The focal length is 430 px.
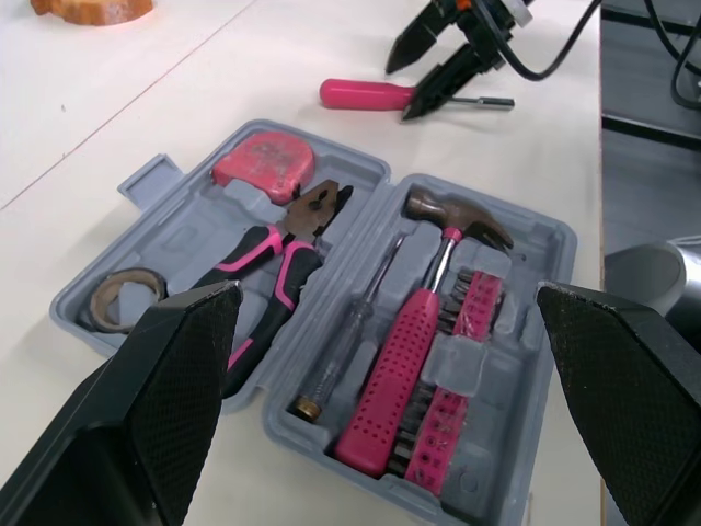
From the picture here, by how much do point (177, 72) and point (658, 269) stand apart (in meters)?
0.453

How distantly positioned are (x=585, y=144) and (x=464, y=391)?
269 millimetres

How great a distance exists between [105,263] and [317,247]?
12.2 centimetres

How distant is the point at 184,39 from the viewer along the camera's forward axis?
43.7 cm

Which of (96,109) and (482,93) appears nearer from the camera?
(96,109)

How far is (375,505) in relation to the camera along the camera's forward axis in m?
0.184

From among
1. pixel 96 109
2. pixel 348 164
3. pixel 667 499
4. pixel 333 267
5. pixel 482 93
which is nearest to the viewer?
pixel 667 499

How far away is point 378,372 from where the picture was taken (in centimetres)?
21.0

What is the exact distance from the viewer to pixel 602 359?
77 millimetres

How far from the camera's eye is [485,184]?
31.9 centimetres

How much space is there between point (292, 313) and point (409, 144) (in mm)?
182

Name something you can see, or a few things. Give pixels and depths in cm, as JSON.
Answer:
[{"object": "pink bit rack", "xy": [443, 423], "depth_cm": 19.6}, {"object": "hammer", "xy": [422, 329], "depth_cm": 22.5}, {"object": "thin screwdriver", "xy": [352, 340], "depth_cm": 22.5}, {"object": "pliers", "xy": [289, 278], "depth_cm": 24.0}, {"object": "tape roll", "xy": [121, 298], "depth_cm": 23.3}, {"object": "pink tape measure", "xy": [263, 164], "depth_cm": 29.2}]

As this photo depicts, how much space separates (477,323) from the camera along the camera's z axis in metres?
0.230

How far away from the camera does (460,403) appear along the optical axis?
20.2 centimetres

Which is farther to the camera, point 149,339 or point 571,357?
point 571,357

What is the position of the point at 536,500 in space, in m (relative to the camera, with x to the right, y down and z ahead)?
(0.083, 0.108, 0.190)

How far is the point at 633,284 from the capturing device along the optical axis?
35.8cm

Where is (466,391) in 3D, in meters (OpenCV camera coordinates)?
(0.055, 0.063, 0.205)
